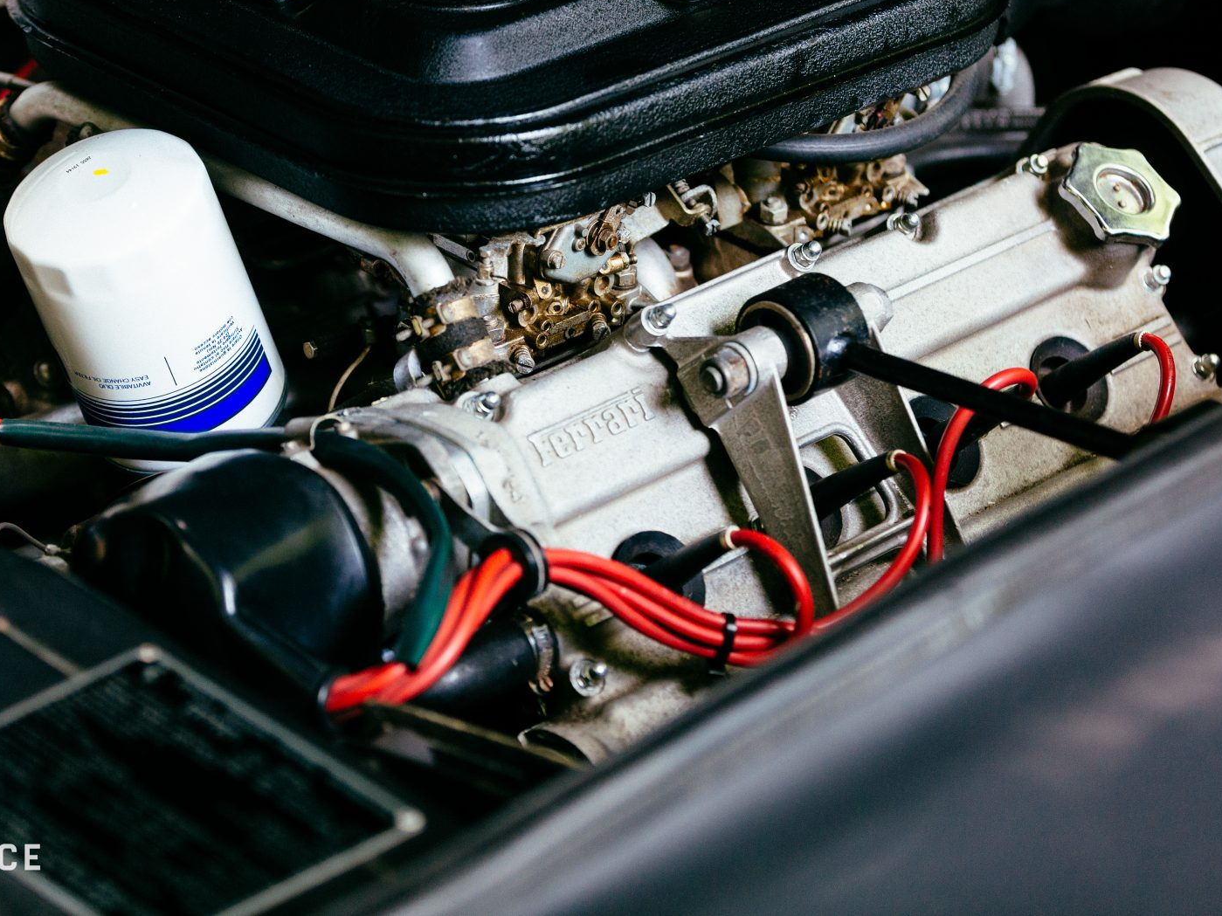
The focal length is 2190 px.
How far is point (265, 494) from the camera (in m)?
0.795
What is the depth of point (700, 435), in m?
0.925
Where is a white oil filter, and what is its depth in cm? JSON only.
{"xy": [141, 285], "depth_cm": 88.6}
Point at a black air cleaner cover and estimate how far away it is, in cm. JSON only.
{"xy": [517, 1], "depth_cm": 90.1}
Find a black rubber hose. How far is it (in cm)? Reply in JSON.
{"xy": [891, 134], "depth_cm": 102.1}
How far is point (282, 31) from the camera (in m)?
0.908
